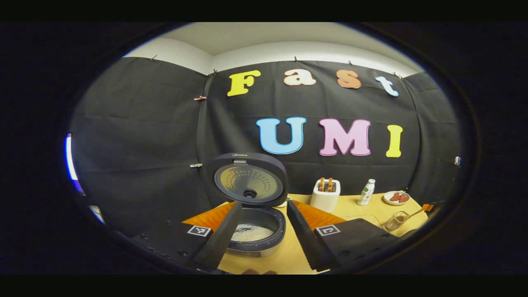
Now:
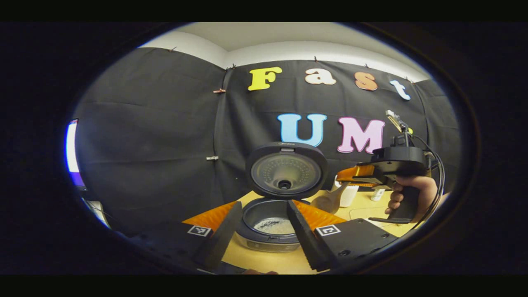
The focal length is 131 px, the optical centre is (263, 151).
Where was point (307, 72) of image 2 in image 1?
[286, 74]
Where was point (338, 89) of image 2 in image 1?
[319, 89]
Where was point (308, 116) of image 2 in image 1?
[287, 120]
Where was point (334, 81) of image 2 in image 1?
[314, 82]
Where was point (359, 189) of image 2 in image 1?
[343, 194]
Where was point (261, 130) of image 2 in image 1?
[241, 136]
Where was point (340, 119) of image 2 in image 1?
[321, 121]
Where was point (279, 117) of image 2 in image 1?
[257, 122]
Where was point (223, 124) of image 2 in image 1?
[204, 131]
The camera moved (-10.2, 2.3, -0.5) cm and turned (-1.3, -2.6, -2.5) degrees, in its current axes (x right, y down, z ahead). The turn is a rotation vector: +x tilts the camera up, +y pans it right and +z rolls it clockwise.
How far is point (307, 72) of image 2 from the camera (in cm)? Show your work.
Match in image 1: (286, 74)
Lens distortion: too large to triangulate
Depth by eye: about 81.6 cm
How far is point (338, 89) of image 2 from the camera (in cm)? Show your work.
Match in image 1: (319, 89)
Lens distortion: too large to triangulate
Depth by eye: about 74.5 cm
